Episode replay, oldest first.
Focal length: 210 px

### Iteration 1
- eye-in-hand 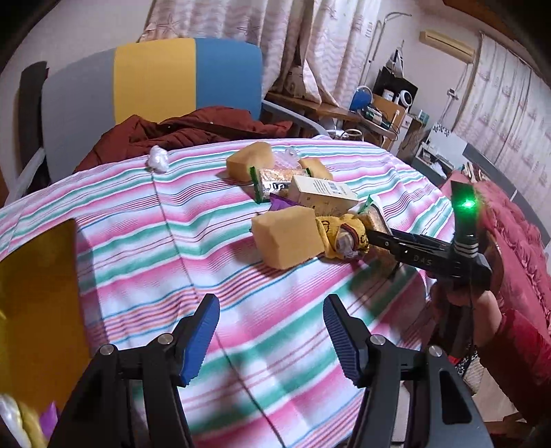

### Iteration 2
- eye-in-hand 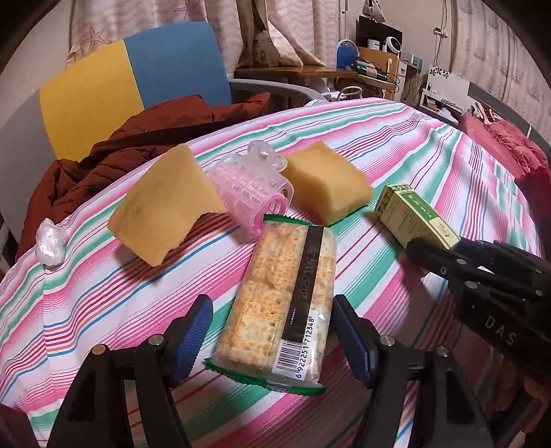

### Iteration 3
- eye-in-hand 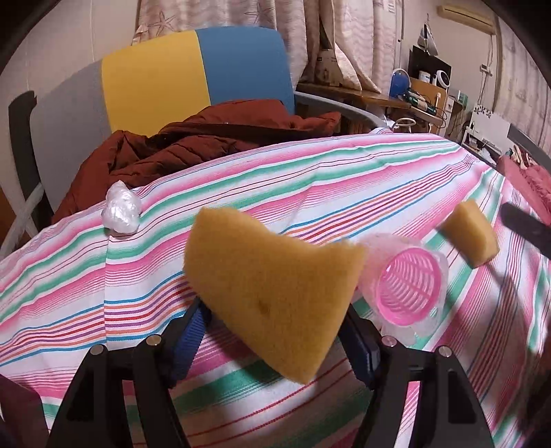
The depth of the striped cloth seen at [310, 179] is 8.9 inches.
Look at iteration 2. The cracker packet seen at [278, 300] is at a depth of 4.0 inches.
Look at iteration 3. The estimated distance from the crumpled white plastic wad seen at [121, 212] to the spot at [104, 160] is 10.1 inches.
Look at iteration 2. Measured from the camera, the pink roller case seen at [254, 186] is 5.4 inches away.
